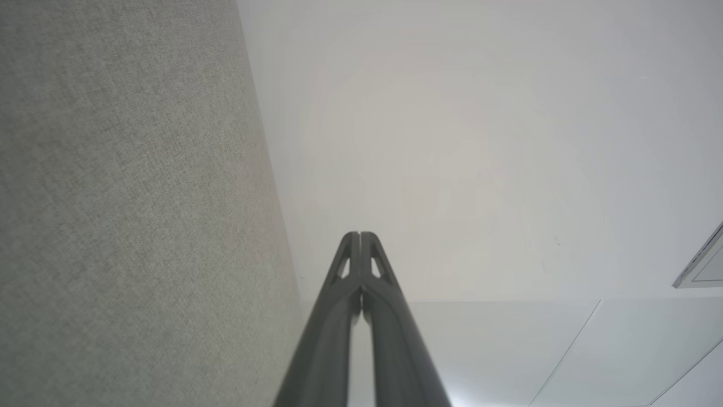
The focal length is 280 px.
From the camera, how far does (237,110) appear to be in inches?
11.86

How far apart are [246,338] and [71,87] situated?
0.258 m

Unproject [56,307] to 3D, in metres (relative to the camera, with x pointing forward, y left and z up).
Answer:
(0.118, 0.135, -0.046)

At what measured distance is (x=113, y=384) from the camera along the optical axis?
0.465 ft

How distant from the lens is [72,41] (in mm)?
128

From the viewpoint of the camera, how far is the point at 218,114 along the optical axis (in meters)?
0.259

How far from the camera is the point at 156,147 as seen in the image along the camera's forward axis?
17.9cm

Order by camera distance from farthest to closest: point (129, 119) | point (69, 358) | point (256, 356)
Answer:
point (256, 356)
point (129, 119)
point (69, 358)

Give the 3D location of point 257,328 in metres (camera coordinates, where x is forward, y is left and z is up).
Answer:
(0.325, 0.121, -0.146)

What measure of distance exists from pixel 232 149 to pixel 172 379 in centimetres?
20.0

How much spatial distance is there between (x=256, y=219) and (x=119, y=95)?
7.95 inches

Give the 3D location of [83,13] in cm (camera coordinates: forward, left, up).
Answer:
(13.3, 13.5, 9.2)

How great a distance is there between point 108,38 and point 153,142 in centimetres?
5.8

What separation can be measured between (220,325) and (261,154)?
20.8 cm

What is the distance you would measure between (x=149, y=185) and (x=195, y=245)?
0.201ft

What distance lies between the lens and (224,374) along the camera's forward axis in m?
0.245

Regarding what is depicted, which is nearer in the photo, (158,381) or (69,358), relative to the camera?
(69,358)

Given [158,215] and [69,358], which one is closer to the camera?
[69,358]

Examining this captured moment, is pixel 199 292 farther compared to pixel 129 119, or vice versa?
pixel 199 292

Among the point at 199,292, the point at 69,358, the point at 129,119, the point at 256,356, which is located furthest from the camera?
the point at 256,356

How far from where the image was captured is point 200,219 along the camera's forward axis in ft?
0.733

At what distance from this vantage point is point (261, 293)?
0.345m

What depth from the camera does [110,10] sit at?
0.484ft
